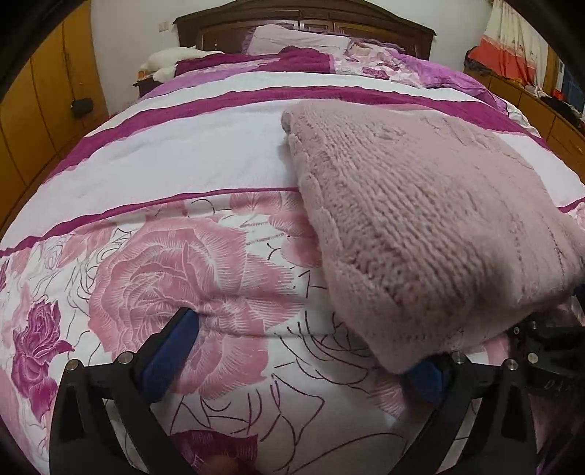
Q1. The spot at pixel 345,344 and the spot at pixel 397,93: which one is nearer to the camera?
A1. The spot at pixel 345,344

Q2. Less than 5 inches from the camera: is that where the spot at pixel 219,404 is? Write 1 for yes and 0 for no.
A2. 1

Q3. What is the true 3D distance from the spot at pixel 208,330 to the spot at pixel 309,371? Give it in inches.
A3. Approximately 1.7 inches

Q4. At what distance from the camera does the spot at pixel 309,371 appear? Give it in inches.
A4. Approximately 2.8 inches

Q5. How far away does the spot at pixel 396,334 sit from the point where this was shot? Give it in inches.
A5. Approximately 2.4 inches

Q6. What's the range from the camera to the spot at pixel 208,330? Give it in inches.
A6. Approximately 3.2 inches

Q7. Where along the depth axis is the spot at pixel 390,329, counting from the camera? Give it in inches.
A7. Approximately 2.4 inches

